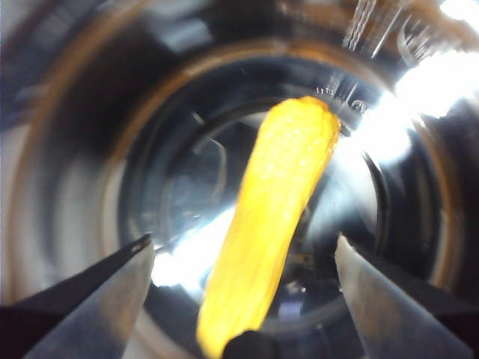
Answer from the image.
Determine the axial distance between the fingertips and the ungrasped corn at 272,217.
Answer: 1.9 cm or so.
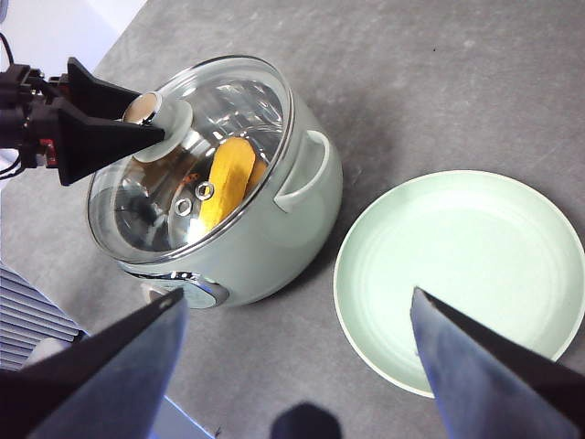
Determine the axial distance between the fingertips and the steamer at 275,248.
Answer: 22.3 cm or so.
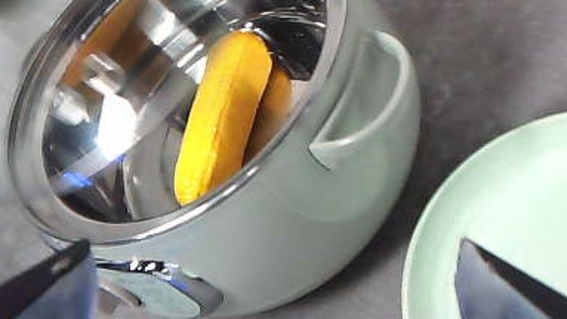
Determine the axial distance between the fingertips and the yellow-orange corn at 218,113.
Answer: 27.4 cm or so.
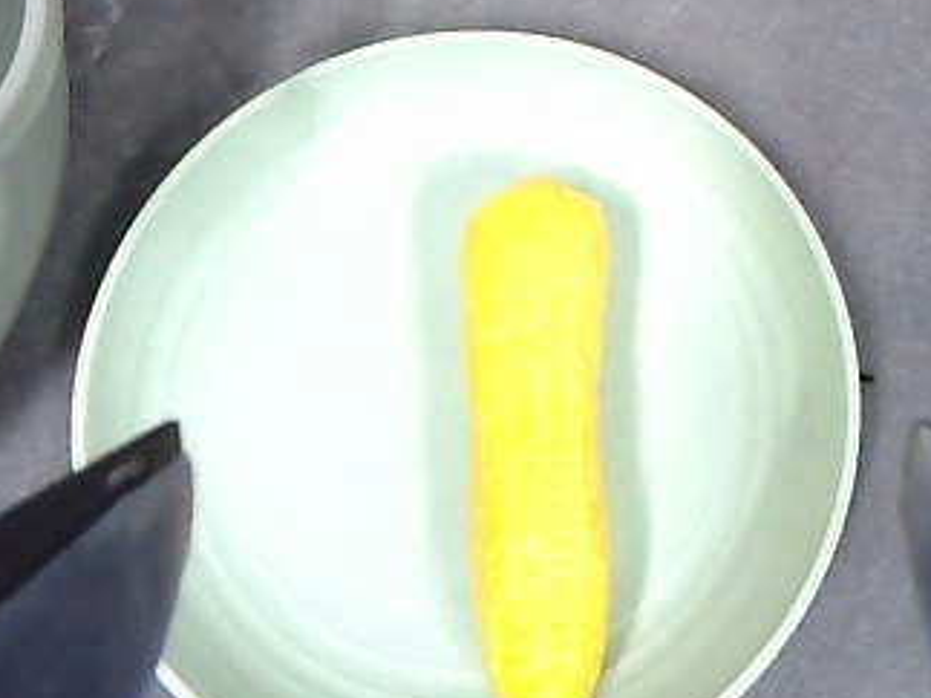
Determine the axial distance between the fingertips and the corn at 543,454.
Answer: 15.7 cm or so.
